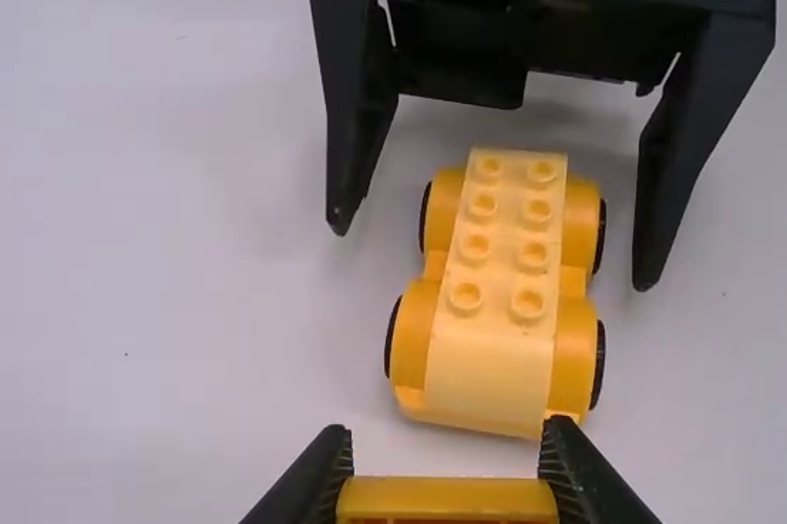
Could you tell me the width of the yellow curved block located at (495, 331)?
around 2.0 in
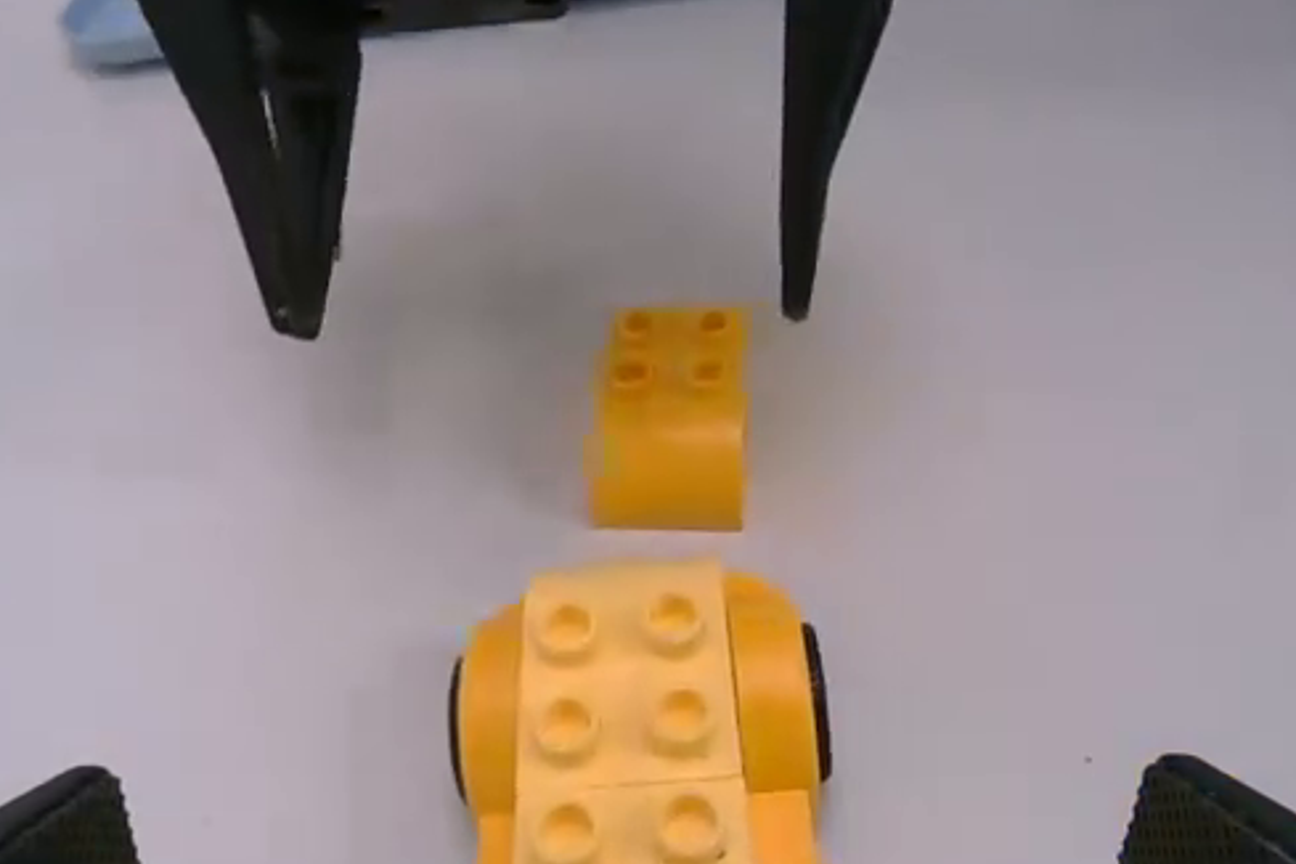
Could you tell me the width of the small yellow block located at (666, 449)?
around 1.2 in
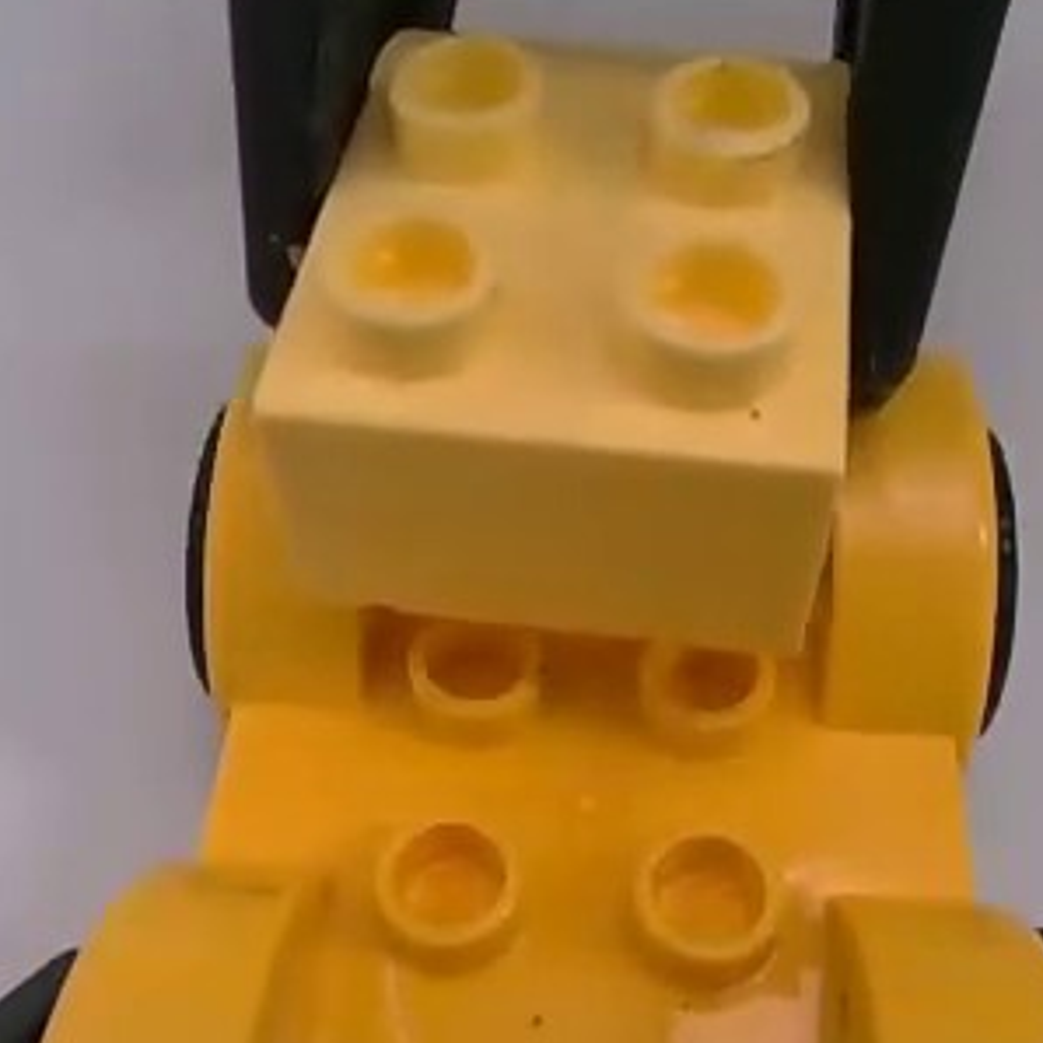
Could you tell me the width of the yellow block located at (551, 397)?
around 1.3 in
